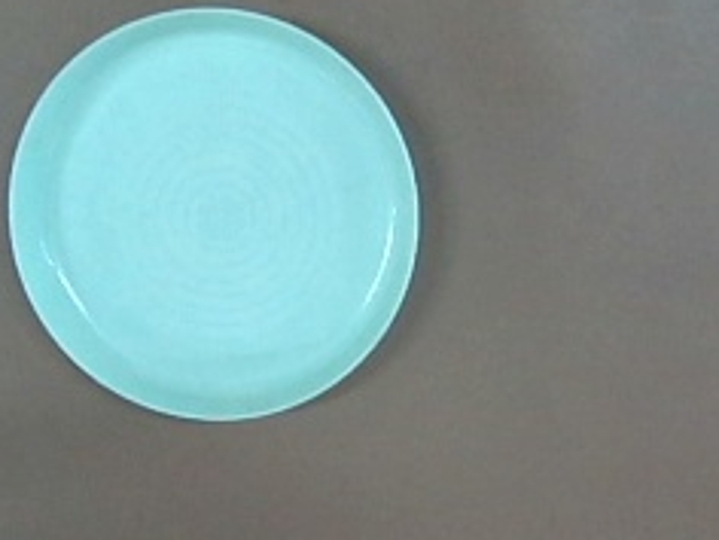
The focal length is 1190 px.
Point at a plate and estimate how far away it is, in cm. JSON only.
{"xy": [214, 205], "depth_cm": 54.4}
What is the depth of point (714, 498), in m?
0.567
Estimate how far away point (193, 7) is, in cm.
53.0
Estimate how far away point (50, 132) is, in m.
0.535
